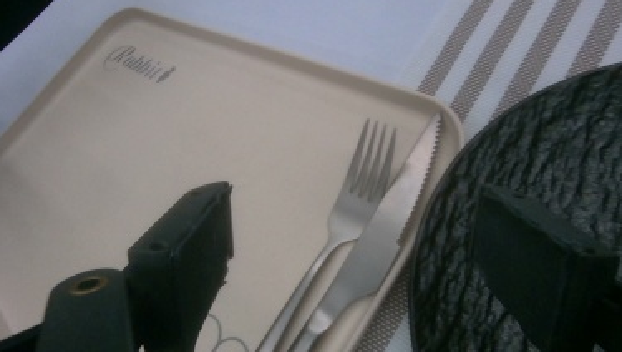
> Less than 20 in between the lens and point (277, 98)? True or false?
true
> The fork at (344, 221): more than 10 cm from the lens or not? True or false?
true
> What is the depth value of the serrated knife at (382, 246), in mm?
174 mm
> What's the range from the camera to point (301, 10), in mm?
288 mm
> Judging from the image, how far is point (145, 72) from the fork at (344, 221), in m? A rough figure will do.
0.24 m
